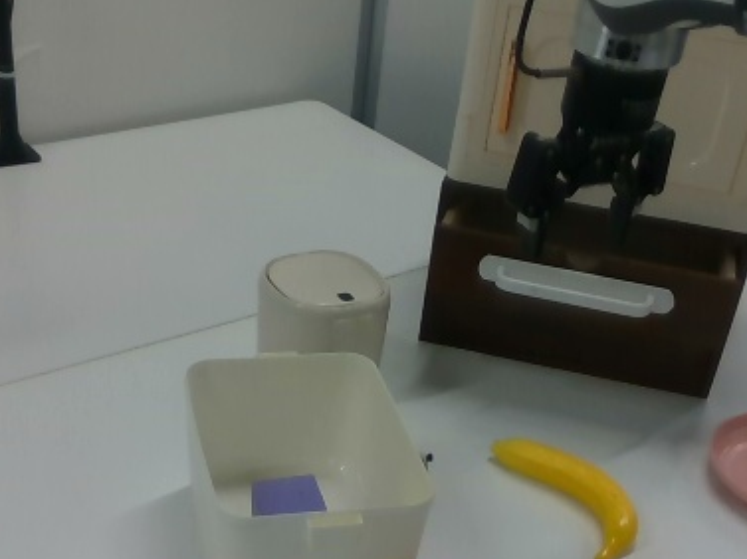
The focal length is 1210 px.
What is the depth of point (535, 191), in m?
0.961
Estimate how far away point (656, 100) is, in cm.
94.1
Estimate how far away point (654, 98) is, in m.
0.935
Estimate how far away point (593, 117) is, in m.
0.937
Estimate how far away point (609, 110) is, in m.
0.930
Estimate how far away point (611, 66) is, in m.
0.920
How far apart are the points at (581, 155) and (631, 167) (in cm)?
5.3
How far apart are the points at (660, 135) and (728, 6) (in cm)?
28.7
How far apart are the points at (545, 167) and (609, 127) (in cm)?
5.6
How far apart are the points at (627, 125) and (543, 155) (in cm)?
6.7
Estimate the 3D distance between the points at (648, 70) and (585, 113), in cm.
5.6
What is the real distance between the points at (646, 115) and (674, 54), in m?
0.051
